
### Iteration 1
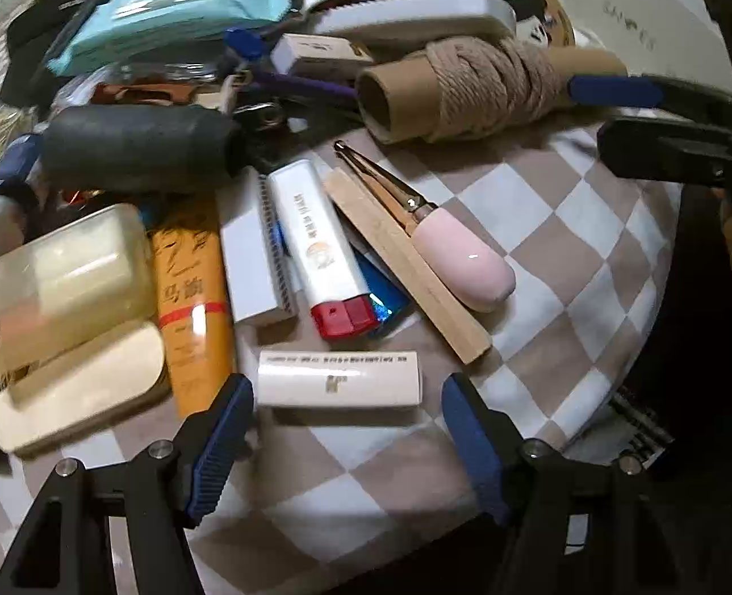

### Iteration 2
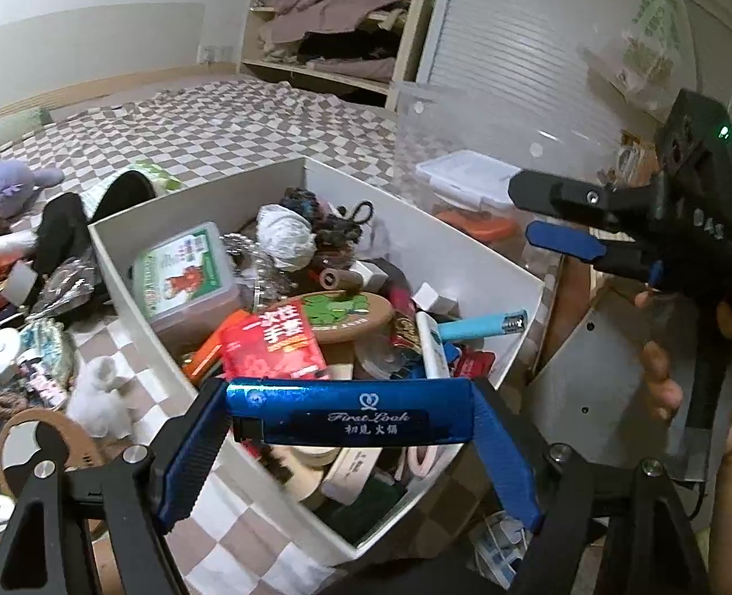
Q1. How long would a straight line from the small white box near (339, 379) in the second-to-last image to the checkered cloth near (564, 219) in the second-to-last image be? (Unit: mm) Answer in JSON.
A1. {"value_mm": 140}

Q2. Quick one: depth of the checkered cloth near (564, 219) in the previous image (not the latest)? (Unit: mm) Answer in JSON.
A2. {"value_mm": 160}

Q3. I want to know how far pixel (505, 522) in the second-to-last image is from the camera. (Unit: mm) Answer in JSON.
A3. {"value_mm": 63}

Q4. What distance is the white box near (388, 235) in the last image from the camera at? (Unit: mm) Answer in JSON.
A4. {"value_mm": 364}

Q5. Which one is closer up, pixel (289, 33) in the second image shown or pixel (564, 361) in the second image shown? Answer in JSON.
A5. {"value": "pixel (564, 361) in the second image shown"}

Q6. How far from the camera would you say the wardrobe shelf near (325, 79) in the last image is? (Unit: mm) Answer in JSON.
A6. {"value_mm": 1168}

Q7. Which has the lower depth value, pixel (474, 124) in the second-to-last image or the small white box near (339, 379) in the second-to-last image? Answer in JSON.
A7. {"value": "small white box near (339, 379) in the second-to-last image"}

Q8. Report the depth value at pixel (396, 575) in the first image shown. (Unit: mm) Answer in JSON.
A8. {"value_mm": 117}

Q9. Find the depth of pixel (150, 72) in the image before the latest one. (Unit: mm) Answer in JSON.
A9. {"value_mm": 141}

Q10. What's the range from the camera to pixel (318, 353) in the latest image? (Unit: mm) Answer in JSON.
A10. {"value_mm": 205}

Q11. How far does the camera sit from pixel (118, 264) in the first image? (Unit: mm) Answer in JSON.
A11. {"value_mm": 118}

